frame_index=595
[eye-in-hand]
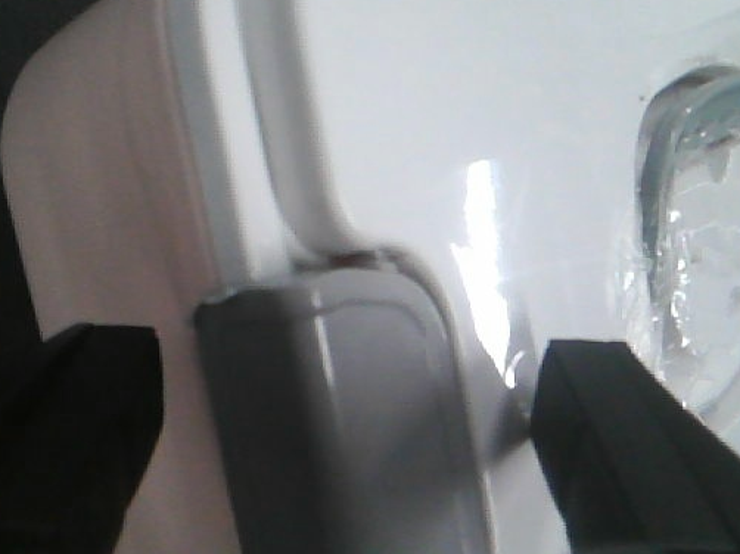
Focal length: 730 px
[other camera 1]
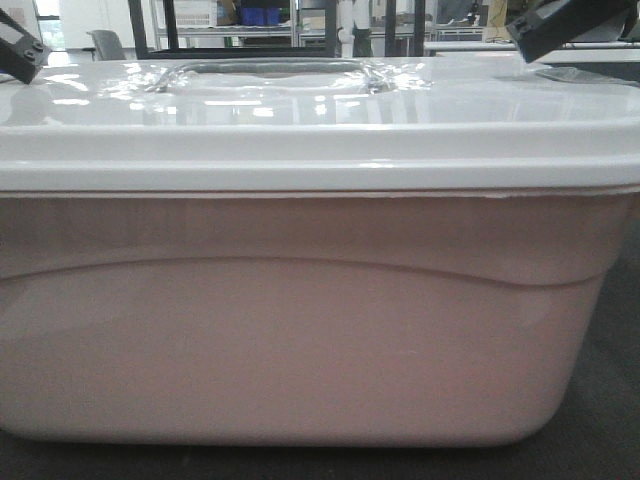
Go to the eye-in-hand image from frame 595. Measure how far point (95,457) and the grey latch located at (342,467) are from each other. 0.030 m
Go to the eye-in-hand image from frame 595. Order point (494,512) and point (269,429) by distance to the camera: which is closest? point (269,429)
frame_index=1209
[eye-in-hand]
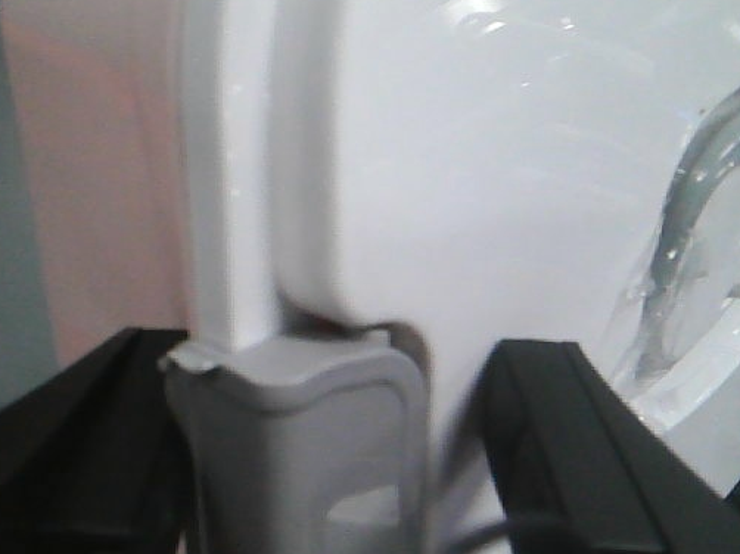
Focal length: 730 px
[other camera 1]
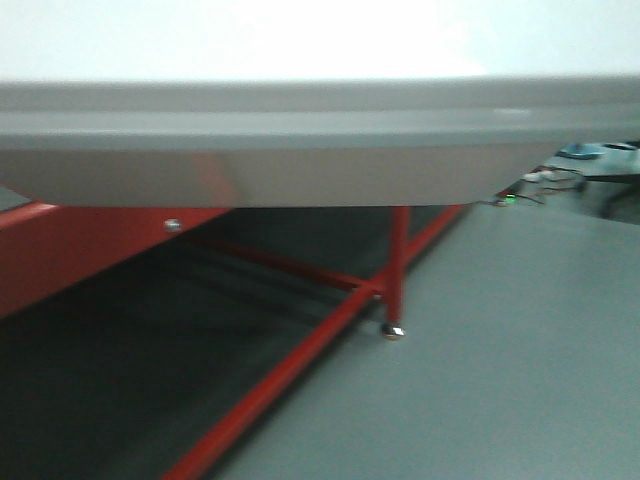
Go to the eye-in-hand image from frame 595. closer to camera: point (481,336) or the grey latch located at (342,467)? the grey latch located at (342,467)
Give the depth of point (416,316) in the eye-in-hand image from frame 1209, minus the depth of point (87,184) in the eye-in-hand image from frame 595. -0.034 m
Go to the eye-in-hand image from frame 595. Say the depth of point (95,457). 0.085 m
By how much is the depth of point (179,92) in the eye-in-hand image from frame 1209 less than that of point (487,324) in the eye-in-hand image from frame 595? 0.039 m
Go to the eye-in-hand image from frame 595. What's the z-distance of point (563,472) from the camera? 0.102 m
